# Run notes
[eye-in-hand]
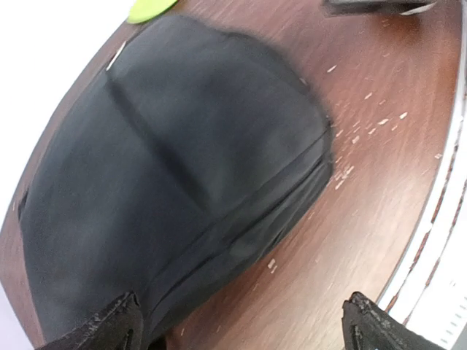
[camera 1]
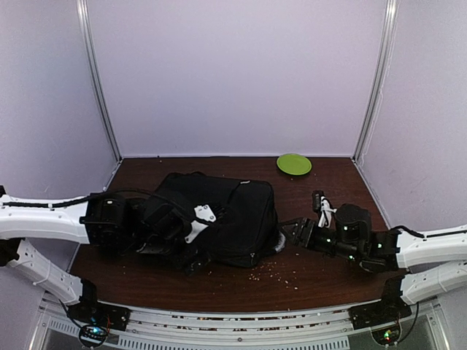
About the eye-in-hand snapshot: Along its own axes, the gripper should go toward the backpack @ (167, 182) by 5.9 cm to the left and 0.8 cm up.
